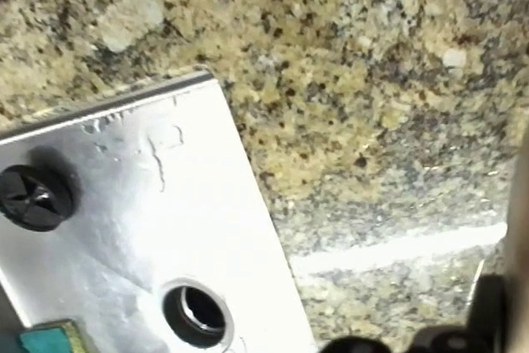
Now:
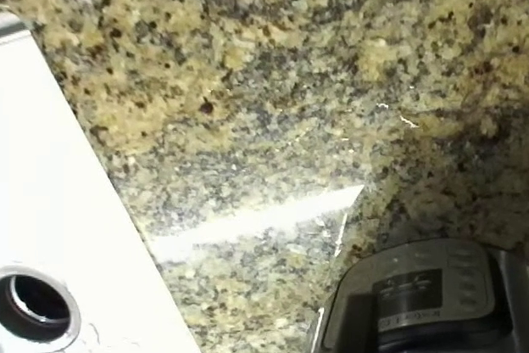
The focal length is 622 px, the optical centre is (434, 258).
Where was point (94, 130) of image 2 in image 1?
[263, 175]
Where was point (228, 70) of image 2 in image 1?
[383, 130]
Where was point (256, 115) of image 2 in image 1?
[404, 172]
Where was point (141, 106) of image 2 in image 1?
[305, 157]
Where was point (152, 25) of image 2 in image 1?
[321, 86]
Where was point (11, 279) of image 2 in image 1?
[182, 289]
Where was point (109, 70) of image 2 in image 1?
[281, 124]
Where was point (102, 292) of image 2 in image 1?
[254, 310]
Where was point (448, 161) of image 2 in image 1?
out of view
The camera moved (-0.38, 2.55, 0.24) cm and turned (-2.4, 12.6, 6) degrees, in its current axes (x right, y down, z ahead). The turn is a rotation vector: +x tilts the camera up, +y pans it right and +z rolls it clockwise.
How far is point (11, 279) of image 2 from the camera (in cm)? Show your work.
Same point in image 1: (182, 289)
Lens distortion: small
Without the rotation = (182, 289) rotated by (2.4, -12.6, -6) degrees = (9, 302)
Shift in y = 302 - 279 = 23 px
Pixels from centre = 302 - 258 = 44 px
Depth = (focal length * move down - pixels from centre * move ahead) / shift = (622 * 2.55 - 44 * 0.24) / 23 = (1586.1 - 10.56) / 23 = 1575.54 / 23 = 68.5 cm
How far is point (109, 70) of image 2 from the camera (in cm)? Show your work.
Same point in image 1: (281, 124)
Lens distortion: small
Without the rotation = (281, 124) rotated by (2.4, -12.6, -6) degrees = (106, 109)
Shift in y = 109 - 70 = 39 px
Pixels from centre = 109 - 258 = -149 px
Depth = (focal length * move down - pixels from centre * move ahead) / shift = (622 * 2.55 - (-149) * 0.24) / 39 = (1586.1 - (-35.76)) / 39 = 1621.86 / 39 = 41.6 cm
